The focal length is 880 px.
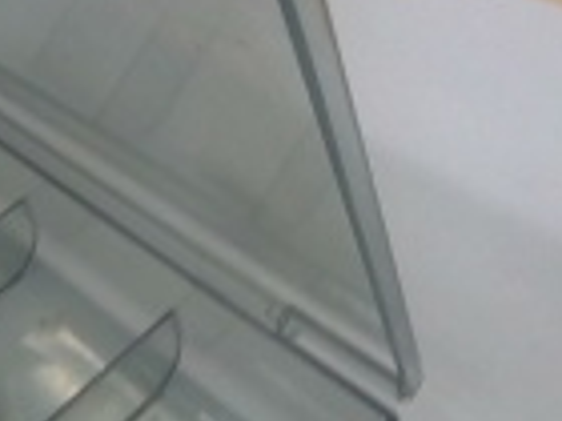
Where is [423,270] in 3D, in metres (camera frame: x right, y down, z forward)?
(0.037, 0.016, 0.245)

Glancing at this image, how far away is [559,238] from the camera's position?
0.250 m

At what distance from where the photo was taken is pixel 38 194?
228 mm

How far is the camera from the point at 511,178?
0.872ft

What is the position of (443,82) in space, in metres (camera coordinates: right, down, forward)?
(0.052, -0.043, 0.296)

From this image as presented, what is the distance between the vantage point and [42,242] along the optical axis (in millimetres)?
249

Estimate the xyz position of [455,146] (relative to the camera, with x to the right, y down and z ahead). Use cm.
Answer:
(5.2, -2.0, 27.6)

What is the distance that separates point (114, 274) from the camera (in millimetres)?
237

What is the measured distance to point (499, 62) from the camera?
301 millimetres

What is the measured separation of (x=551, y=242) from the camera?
9.82 inches

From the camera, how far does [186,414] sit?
0.711 ft

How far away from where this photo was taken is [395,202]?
261 mm
